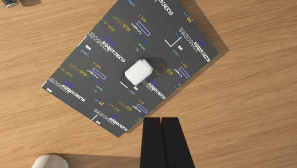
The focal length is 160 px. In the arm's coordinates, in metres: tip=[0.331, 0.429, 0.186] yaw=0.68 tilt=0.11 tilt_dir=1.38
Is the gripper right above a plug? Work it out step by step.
Plug: at (136, 73)
Spot straight below the gripper: (141, 54)
Error right in the picture ≈ -0.007 m
Error up in the picture ≈ -0.024 m
Picture right, in the arm's axes = (cos(yaw), sin(yaw)) = (cos(0.68), sin(0.68)) = (0.778, 0.629)
Picture up, in the arm's axes = (-sin(yaw), cos(yaw)) = (-0.629, 0.778)
Move = error right · picture right + error up · picture up = -0.007 · (0.778, 0.629) + (-0.024) · (-0.629, 0.778) = (0.010, -0.023) m
New position = tip + move = (0.331, 0.429) + (0.010, -0.023) = (0.341, 0.406) m
Length of the move = √(0.010² + (-0.023)²) = 0.025 m
Lined up (within 0.02 m)? 0.025 ≥ 0.02, so no
